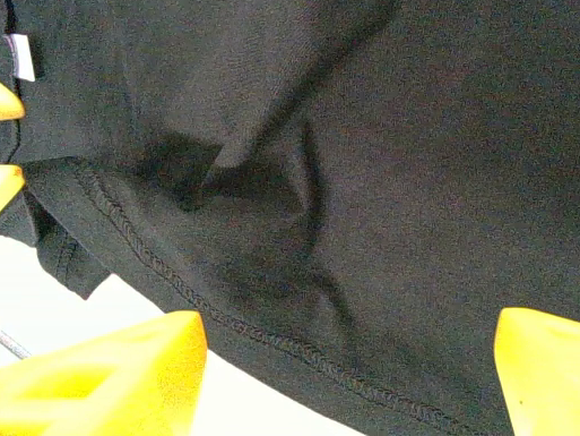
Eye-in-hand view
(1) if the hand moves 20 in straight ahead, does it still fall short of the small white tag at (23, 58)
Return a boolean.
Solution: False
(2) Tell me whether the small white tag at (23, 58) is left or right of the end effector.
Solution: left
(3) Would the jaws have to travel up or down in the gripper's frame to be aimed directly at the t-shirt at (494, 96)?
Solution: Shift up.
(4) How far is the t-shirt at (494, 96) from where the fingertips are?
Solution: Something like 83 mm.
